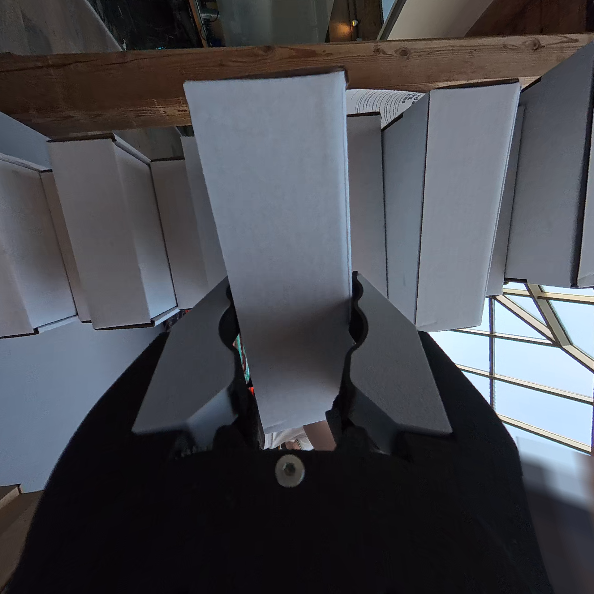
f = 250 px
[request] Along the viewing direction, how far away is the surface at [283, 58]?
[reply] 93.4cm
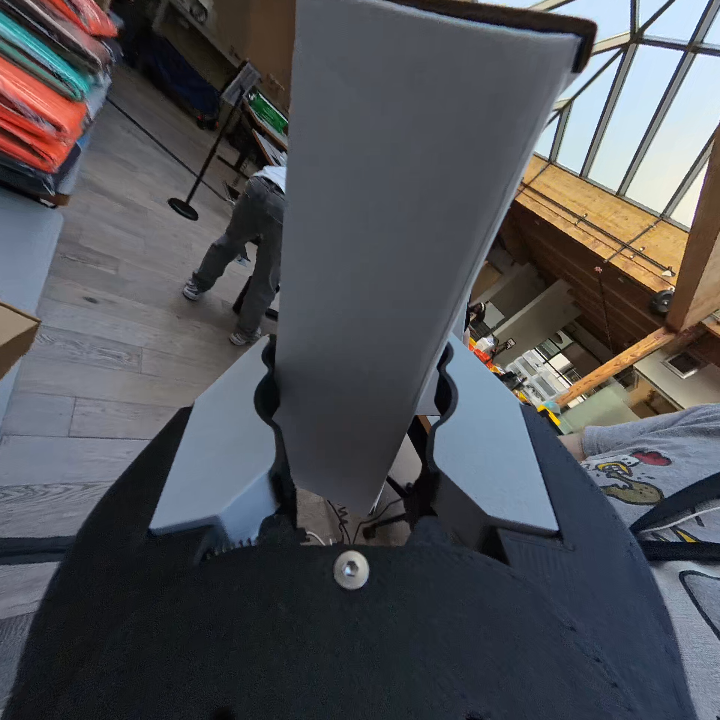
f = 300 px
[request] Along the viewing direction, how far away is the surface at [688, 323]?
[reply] 415.4cm
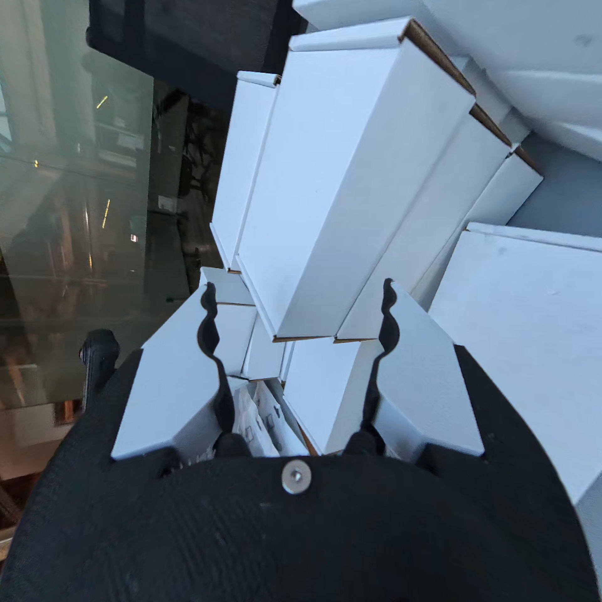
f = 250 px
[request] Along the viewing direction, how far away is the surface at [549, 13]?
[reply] 7.0cm
